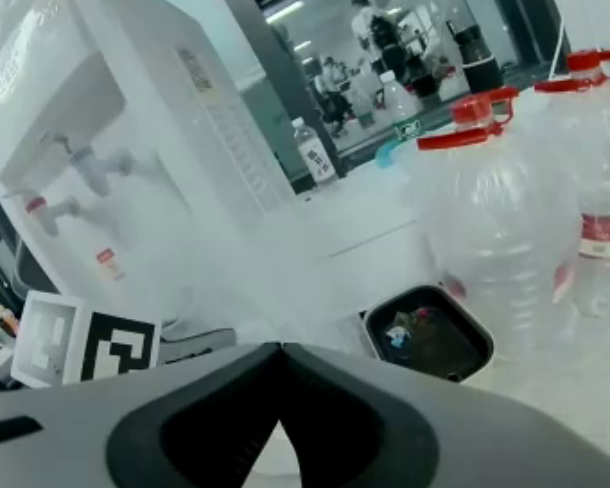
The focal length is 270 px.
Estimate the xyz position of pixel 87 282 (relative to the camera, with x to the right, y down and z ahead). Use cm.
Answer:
(-28.6, 5.8, 29.8)

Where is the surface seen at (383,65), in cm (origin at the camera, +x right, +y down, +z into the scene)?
(31.9, -69.7, 92.0)

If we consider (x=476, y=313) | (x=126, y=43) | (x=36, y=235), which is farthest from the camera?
(x=476, y=313)

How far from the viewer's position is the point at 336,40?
0.84 meters

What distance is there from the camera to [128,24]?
0.534 ft

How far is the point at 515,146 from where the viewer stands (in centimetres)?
31.8

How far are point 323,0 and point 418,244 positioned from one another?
0.90 m

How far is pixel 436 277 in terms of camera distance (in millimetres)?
621

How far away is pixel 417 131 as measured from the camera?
554mm

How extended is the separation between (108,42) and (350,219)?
551 millimetres

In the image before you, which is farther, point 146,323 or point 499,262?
point 499,262

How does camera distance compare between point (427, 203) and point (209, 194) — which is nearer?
point (209, 194)

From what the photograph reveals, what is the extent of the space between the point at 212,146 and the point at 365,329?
0.46 meters

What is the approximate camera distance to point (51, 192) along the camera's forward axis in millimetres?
231

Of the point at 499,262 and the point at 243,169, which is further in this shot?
the point at 499,262

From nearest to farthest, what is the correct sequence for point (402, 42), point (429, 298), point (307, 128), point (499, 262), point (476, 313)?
point (499, 262), point (476, 313), point (429, 298), point (307, 128), point (402, 42)

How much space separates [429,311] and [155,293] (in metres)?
0.50

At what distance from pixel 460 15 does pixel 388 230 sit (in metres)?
1.17

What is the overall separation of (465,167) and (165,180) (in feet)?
1.29

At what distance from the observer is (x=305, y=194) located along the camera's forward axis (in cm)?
84.1

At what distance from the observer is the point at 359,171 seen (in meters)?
0.79

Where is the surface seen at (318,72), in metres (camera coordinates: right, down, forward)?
(0.057, -0.637, 0.894)

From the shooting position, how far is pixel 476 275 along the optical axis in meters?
0.41
